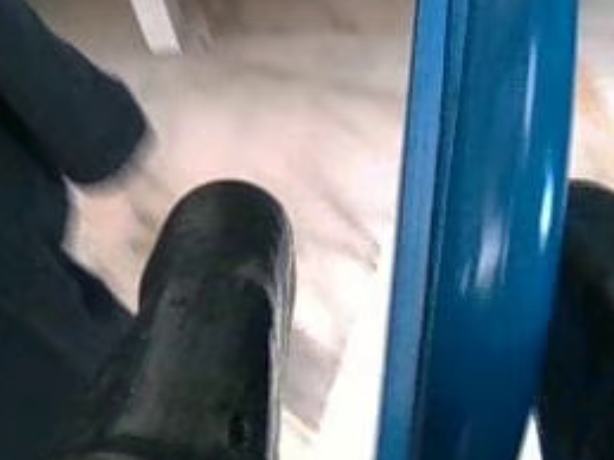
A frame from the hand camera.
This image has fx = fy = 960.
Q1. Tell me the distance between the camera and the point at (171, 366). No need to be exact.
A1. 7 cm.

Q2. Tell me how far it is between the point at (437, 356) and the point at (160, 321). No need to be exact.
A2. 2 cm.

Q3. How far off is the point at (437, 356) from whoever took this picture? No need to be exact.
A3. 7 cm.

Q4. Is the point at (423, 446) nearer than 19 cm to the camera or not? Answer yes or no.
A4. Yes.

